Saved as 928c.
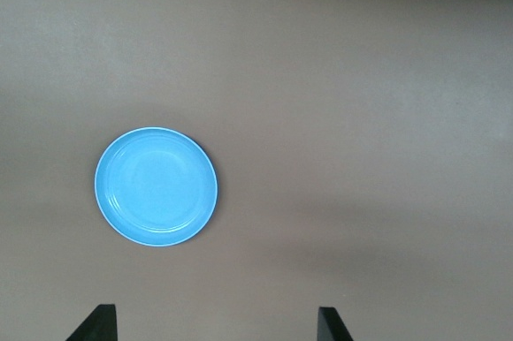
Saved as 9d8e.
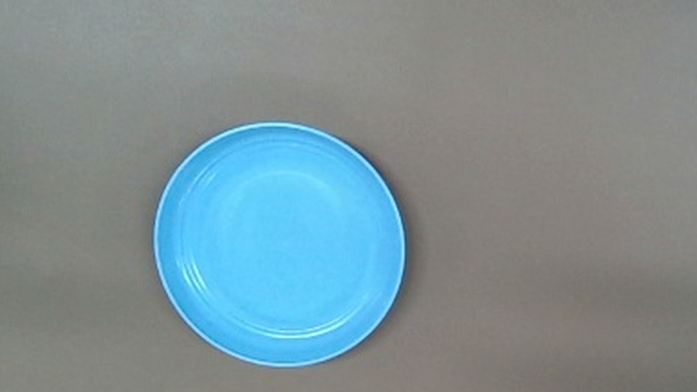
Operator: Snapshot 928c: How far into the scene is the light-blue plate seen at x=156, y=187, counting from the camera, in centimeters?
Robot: The light-blue plate seen at x=156, y=187 sits about 56 centimeters away.
